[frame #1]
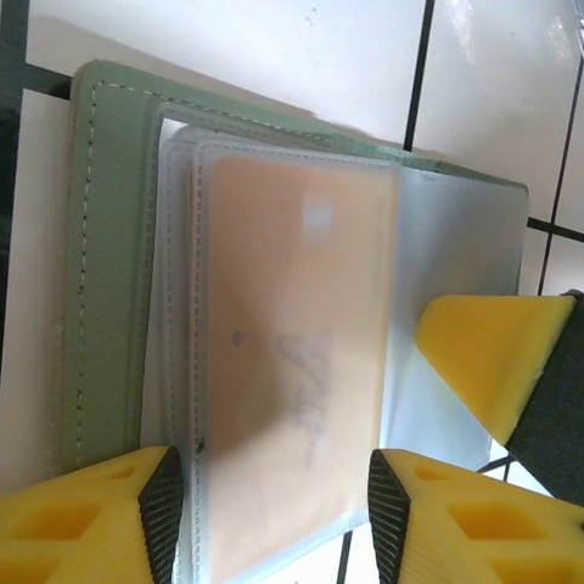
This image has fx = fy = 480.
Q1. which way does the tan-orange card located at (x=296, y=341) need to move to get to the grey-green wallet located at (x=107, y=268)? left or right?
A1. left

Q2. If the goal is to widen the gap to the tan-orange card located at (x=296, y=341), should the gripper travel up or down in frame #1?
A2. down

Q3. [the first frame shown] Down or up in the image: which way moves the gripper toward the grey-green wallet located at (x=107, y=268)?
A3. up

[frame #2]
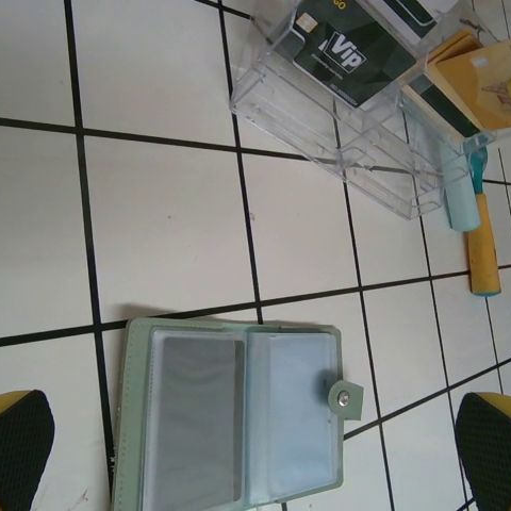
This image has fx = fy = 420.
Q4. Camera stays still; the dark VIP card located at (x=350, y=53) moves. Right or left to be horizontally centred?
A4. left

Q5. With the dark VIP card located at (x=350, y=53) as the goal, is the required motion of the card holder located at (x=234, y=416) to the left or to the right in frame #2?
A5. right

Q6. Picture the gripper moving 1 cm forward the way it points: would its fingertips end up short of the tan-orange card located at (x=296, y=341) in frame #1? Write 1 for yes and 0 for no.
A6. 1

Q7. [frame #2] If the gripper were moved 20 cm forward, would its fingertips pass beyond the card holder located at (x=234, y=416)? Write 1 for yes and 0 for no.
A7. 1

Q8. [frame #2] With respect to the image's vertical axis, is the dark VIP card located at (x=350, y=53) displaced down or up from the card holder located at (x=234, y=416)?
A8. up

